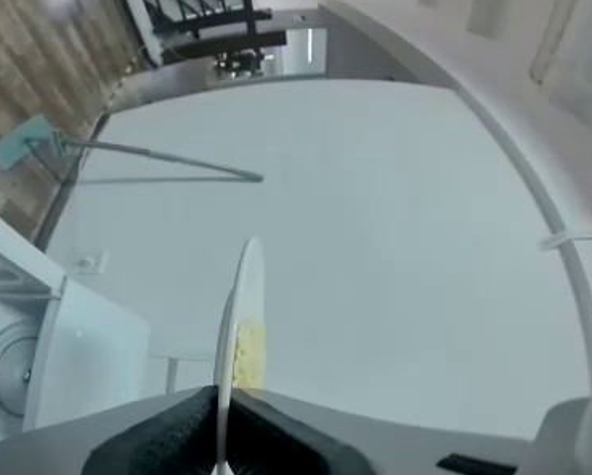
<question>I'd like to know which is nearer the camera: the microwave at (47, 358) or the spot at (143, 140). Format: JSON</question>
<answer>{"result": "microwave at (47, 358)"}</answer>
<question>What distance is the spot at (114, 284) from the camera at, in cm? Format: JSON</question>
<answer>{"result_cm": 55.2}</answer>
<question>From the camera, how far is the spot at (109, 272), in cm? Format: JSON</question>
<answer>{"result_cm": 57.2}</answer>
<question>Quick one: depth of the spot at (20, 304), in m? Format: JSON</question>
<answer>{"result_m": 0.236}</answer>
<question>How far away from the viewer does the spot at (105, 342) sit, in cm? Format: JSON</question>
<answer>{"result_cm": 28.4}</answer>
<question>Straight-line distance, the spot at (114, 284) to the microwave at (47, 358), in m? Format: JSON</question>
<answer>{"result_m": 0.442}</answer>
